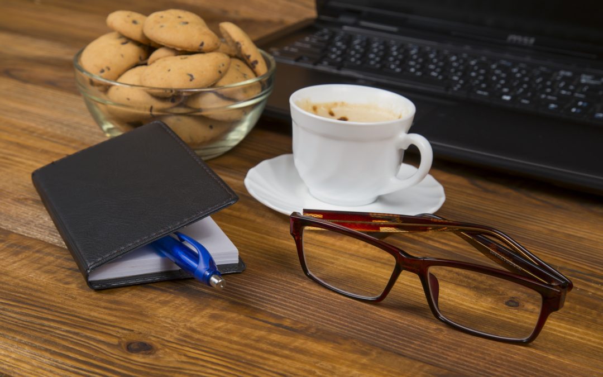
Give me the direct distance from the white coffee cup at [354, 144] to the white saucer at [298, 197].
Roughly 0.052 m
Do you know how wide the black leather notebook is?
Roughly 0.095 m
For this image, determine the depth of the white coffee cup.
Roughly 0.516 m
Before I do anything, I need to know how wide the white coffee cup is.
Roughly 0.071 m
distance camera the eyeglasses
Roughly 0.483 m
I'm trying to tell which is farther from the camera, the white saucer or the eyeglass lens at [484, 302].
The white saucer
